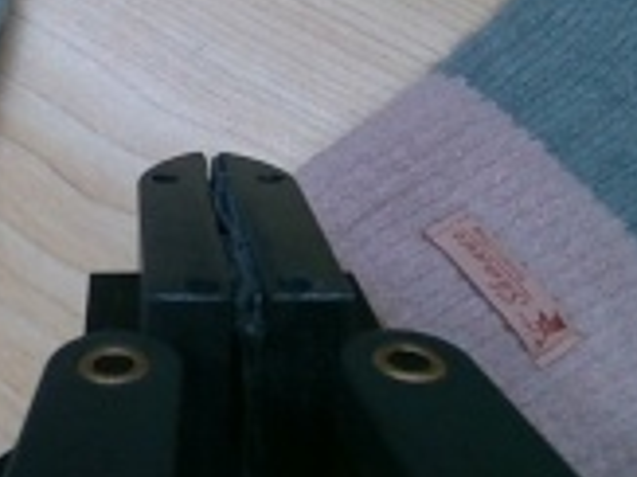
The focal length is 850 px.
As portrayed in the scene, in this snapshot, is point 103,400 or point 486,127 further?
point 486,127

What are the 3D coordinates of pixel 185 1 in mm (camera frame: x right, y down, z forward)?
(-32, -58, 204)

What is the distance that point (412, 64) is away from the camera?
0.670 feet

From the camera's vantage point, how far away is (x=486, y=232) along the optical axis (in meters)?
0.192

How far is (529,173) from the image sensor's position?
197mm

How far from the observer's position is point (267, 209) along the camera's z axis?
0.092 meters

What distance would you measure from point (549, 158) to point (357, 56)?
1.87 inches

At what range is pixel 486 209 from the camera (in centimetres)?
19.3

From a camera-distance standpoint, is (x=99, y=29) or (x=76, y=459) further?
(x=99, y=29)

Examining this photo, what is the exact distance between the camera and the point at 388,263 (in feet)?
0.612

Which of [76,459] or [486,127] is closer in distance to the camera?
[76,459]

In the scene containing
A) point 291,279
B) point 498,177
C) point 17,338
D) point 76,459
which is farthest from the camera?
point 498,177

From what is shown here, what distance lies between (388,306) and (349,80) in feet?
0.178

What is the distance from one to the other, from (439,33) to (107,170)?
85 mm

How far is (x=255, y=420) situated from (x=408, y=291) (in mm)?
109

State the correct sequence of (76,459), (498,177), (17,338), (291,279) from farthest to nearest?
(498,177)
(17,338)
(291,279)
(76,459)

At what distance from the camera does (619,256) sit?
193 millimetres

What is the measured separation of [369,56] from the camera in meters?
0.204

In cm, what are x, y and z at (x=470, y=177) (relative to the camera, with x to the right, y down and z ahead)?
(3.2, -1.4, 19.6)

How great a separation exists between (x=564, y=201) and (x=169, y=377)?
0.144m

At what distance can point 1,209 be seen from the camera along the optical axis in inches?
7.10

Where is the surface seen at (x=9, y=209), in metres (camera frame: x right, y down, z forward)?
(-0.069, -0.006, 0.181)

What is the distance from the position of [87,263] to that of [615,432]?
109mm
